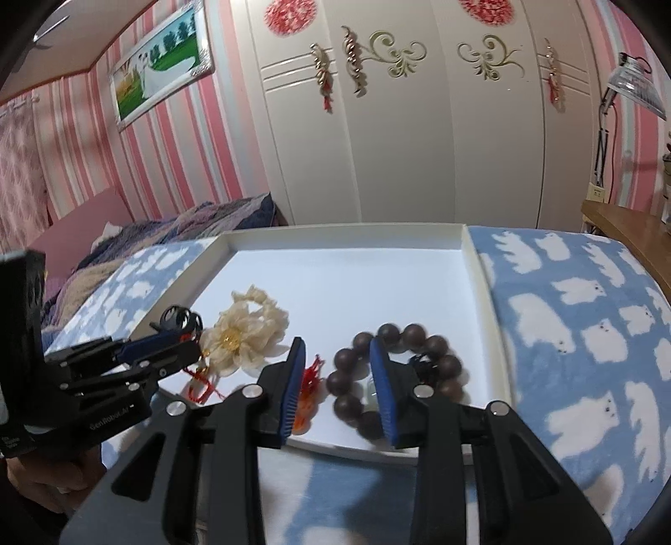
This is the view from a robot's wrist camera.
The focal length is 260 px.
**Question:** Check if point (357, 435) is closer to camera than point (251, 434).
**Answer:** nope

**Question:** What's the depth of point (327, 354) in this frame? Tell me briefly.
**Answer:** The camera is separated from point (327, 354) by 19.7 cm.

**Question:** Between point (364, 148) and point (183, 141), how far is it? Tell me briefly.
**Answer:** The segment joining point (183, 141) and point (364, 148) has a length of 155.2 cm.

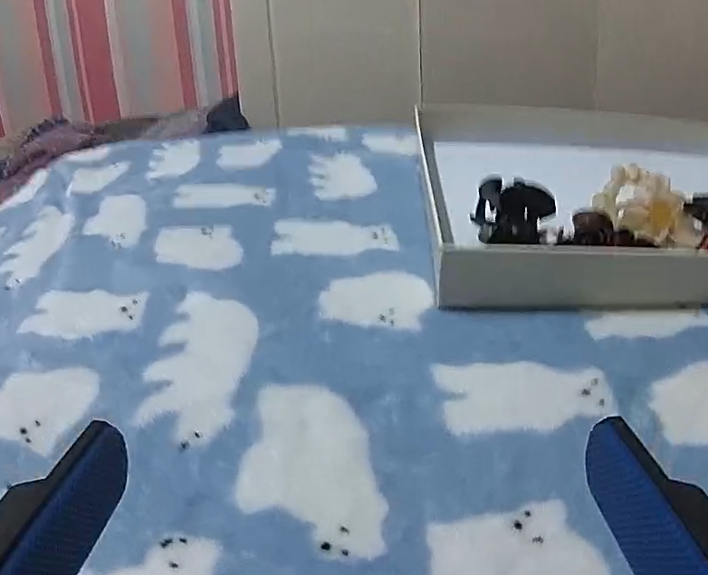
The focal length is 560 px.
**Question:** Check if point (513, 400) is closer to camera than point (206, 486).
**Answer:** nope

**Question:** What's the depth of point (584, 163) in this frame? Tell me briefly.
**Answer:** The camera is separated from point (584, 163) by 44.0 cm.

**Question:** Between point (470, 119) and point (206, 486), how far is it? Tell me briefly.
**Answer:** The segment joining point (206, 486) and point (470, 119) has a length of 38.3 cm.

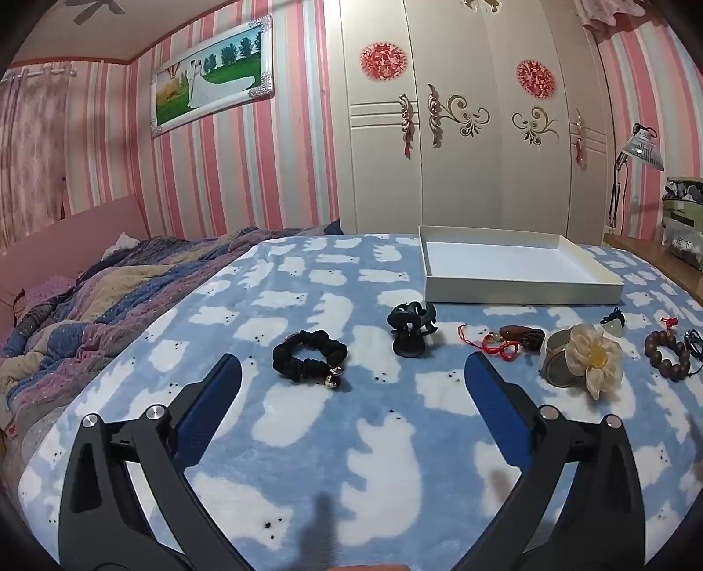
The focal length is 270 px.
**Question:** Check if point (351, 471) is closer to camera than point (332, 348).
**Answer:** yep

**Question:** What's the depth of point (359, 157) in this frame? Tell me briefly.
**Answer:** The camera is separated from point (359, 157) by 116.8 cm.

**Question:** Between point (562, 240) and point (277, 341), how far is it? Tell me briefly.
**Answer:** The segment joining point (277, 341) and point (562, 240) has a length of 58.6 cm.

